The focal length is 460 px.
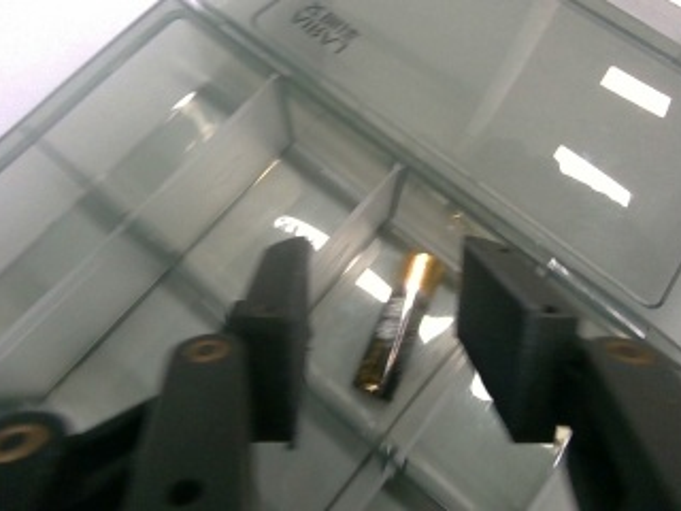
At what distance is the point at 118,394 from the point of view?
0.506 ft

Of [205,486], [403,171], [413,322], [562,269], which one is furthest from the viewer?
[413,322]

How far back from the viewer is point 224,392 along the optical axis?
6.3 centimetres

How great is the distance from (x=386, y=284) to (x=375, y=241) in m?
0.016

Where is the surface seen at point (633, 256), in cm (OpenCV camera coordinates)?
(10.2, 0.0, 15.9)

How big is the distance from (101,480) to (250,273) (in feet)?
0.347

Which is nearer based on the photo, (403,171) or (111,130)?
(403,171)

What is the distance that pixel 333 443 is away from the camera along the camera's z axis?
0.149m

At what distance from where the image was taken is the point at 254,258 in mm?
167

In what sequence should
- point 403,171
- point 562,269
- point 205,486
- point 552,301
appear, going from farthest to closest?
point 403,171, point 562,269, point 552,301, point 205,486

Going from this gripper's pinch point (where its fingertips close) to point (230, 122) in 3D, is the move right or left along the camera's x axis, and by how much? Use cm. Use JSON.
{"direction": "left", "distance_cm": 4.2}

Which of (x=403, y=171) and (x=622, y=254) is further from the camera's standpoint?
(x=622, y=254)

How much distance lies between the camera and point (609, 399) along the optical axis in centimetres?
6.1

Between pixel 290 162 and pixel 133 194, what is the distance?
61mm

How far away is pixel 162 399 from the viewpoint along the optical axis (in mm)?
61

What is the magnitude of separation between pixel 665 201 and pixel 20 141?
217 mm

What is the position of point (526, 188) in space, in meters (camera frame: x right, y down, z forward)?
(0.068, -0.025, 0.169)

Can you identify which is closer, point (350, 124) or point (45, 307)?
point (45, 307)

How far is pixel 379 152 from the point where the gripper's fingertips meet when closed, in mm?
51

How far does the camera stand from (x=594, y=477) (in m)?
0.065

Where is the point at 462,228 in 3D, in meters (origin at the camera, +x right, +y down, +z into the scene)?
(0.040, -0.009, 0.151)

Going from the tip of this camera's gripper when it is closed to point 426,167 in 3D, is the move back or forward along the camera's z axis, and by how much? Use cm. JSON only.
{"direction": "forward", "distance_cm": 2.2}

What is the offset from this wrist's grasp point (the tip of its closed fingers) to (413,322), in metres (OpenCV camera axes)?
(0.016, 0.014, 0.045)

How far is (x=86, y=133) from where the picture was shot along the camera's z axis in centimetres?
15.8

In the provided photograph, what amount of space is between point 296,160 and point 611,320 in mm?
117

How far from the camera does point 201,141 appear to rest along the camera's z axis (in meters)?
0.182

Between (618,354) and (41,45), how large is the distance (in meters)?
0.237
